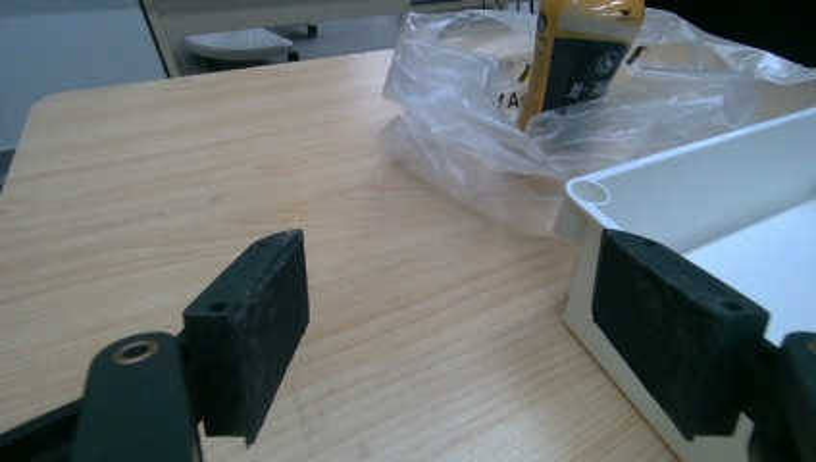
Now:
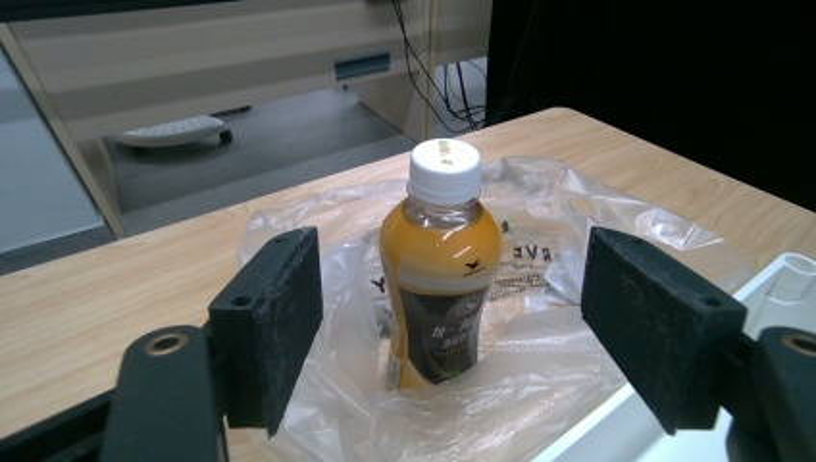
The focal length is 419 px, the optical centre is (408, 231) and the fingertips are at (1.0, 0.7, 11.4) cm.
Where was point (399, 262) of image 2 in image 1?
[561, 10]
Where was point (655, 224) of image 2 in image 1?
[761, 65]
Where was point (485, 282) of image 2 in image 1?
[629, 37]
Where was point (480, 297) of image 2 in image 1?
[619, 55]
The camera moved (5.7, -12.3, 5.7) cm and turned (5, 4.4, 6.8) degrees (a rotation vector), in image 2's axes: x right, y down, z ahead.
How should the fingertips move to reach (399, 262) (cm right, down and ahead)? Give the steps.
Match in image 1: (561, 10)
Lens distortion: small
Without the rotation = (561, 10) rotated by (-5, -4.4, -6.8) degrees = (497, 45)
Shift in y = 45 - 262 = -217 px
Pixels from centre = 45 - 231 = -186 px
Depth = (focal length * move down - pixels from centre * move ahead) / shift = (419 * (-12.3) - (-186) * 5.7) / (-217) = (-5153.7 - (-1060.2)) / (-217) = -4093.5 / (-217) = 18.9 cm
Right of the camera = (x - centre x) * depth / focal length = (399 - 408) * 18.9 / 419 = -0.4 cm
Down from the camera = (y - centre y) * depth / focal length = (262 - 231) * 18.9 / 419 = 1.4 cm
Offset = (right, down, depth) - fingertips = (-0.4, 1.4, 18.9) - (1.0, 0.7, 11.4) = (-1.4, 0.7, 7.5) cm
Between the fingers? no
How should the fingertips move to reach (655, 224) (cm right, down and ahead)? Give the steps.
Match in image 1: (761, 65)
Lens distortion: small
Without the rotation = (761, 65) rotated by (-5, -4.4, -6.8) degrees = (682, 79)
Shift in y = 79 - 224 = -145 px
Pixels from centre = 79 - 231 = -152 px
Depth = (focal length * move down - pixels from centre * move ahead) / shift = (419 * (-12.3) - (-152) * 5.7) / (-145) = (-5153.7 - (-866.4)) / (-145) = -4287.3 / (-145) = 29.6 cm
Right of the camera = (x - centre x) * depth / focal length = (655 - 408) * 29.6 / 419 = 17.4 cm
Down from the camera = (y - centre y) * depth / focal length = (224 - 231) * 29.6 / 419 = -0.5 cm
Offset = (right, down, depth) - fingertips = (17.4, -0.5, 29.6) - (1.0, 0.7, 11.4) = (16.4, -1.2, 18.2) cm
Between the fingers? no
